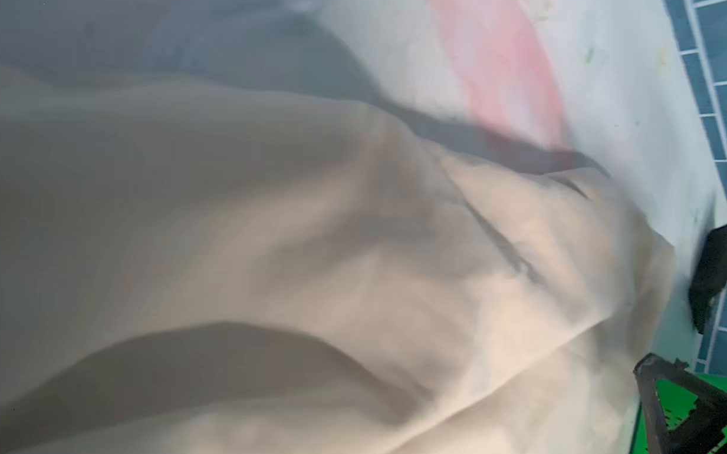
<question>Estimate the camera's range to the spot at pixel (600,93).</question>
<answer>11.5 inches</answer>
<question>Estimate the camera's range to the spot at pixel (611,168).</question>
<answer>12.6 inches</answer>
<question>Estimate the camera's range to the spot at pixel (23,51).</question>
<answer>4.5 inches</answer>
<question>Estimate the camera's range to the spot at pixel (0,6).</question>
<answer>4.4 inches</answer>
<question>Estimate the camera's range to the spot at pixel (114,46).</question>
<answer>4.9 inches</answer>
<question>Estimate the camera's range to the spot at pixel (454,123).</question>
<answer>7.9 inches</answer>
